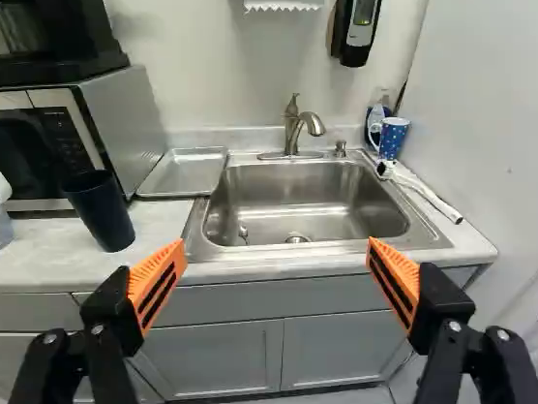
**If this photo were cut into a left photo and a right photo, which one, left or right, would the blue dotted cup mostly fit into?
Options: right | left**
right

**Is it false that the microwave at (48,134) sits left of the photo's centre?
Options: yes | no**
no

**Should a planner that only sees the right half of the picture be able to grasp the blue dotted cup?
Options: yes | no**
yes

